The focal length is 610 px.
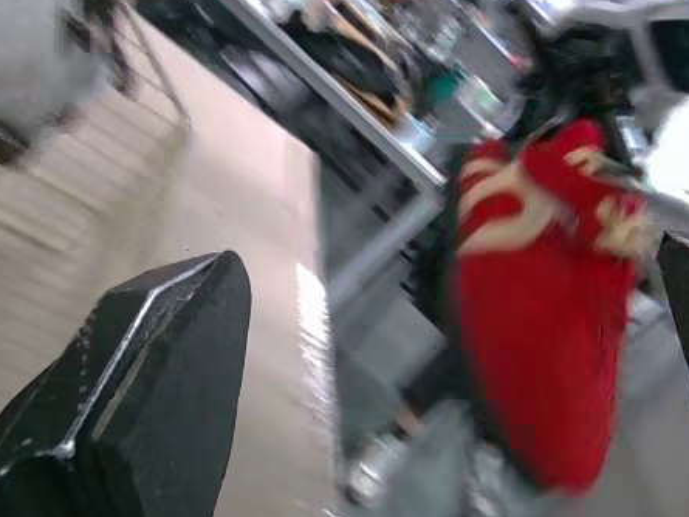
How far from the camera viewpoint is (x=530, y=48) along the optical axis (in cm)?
31.4

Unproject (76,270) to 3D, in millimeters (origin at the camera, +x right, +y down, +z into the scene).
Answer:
(-151, 6, 360)

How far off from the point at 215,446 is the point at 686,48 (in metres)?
0.271

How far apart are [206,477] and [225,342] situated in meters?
0.018

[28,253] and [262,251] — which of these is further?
[262,251]

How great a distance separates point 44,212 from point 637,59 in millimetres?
335

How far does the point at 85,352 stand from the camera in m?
0.068

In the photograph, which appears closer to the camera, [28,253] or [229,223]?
[28,253]

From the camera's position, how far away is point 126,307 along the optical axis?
0.244ft

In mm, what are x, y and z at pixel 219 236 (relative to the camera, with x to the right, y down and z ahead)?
(-97, -18, 492)

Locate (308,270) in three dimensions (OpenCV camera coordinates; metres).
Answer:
(-0.032, 0.010, 0.567)

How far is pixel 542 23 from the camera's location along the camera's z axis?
31.3 cm

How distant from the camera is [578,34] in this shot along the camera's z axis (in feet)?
0.992

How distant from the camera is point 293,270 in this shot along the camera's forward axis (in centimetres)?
54.4

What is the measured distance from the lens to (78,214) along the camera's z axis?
0.394m

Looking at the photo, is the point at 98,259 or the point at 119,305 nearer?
the point at 119,305

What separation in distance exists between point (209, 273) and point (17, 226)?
308 mm

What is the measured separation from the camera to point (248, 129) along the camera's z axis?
0.712 metres

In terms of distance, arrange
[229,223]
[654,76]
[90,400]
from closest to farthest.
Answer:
1. [90,400]
2. [654,76]
3. [229,223]

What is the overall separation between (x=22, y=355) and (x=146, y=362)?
264 mm

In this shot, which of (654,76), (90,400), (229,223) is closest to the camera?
(90,400)

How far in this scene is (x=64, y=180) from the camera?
40.5 centimetres

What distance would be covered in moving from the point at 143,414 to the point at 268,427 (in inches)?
12.87
